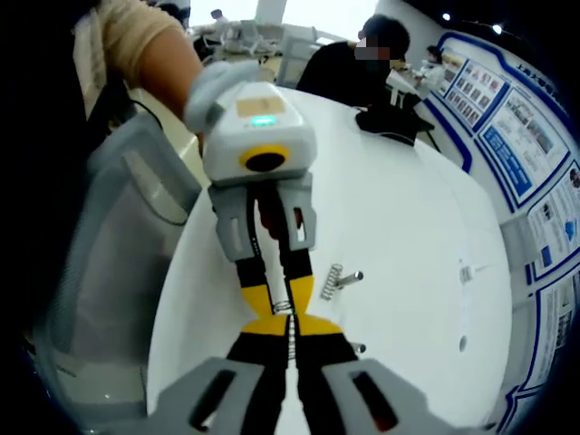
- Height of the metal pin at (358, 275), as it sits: 58 millimetres
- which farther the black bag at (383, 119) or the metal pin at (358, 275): The black bag
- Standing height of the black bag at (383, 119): 98 millimetres
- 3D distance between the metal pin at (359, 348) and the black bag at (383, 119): 540 millimetres
